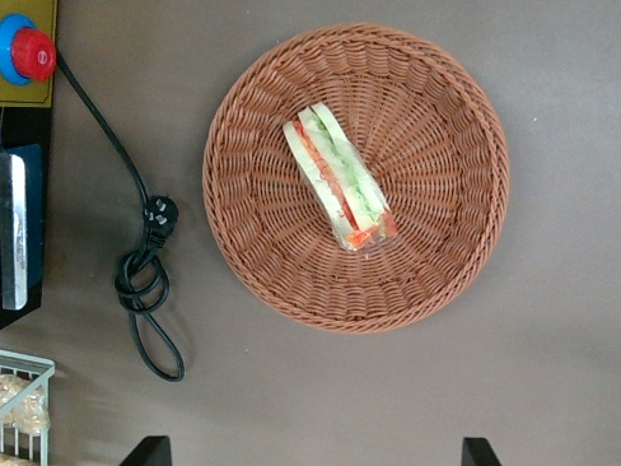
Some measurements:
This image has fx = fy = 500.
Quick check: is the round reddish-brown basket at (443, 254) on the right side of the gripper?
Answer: yes
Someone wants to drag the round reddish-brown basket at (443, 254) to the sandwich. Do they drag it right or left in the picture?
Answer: left
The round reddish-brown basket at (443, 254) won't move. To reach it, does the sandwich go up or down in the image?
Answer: down
